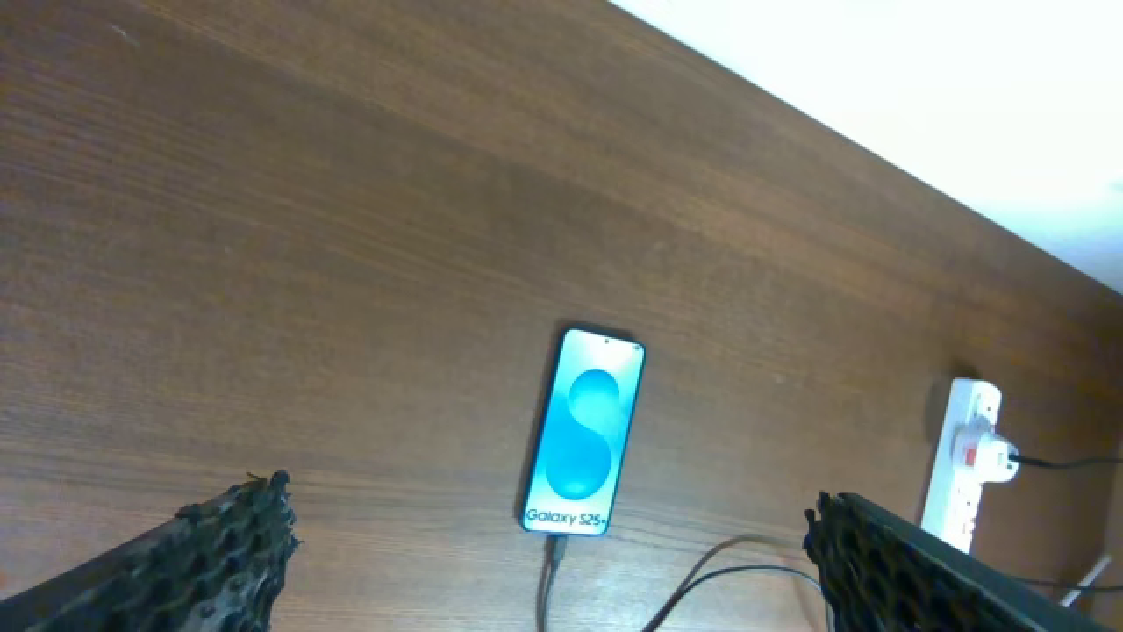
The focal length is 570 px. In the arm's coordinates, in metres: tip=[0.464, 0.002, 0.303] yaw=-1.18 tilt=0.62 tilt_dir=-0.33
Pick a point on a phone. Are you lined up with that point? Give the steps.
Phone: pixel (599, 371)
Going straight down, the gripper lands at: (361, 364)
Offset right in the picture ~ 0.175 m
Offset up in the picture ~ -0.009 m
Picture right, in the arm's axes = (cos(yaw), sin(yaw)) = (cos(-1.18), sin(-1.18)) = (0.381, -0.925)
Picture up, in the arm's axes = (-sin(yaw), cos(yaw)) = (0.925, 0.381)
Move = offset right * picture right + offset up * picture up = 0.175 * (0.381, -0.925) + (-0.009) * (0.925, 0.381) = (0.058, -0.165) m
New position = tip + move = (0.464, 0.002) + (0.058, -0.165) = (0.522, -0.163) m
Length of the move = sqrt(0.058**2 + (-0.165)**2) = 0.175 m
Lined up (within 0.02 m)? 0.175 >= 0.02, so no
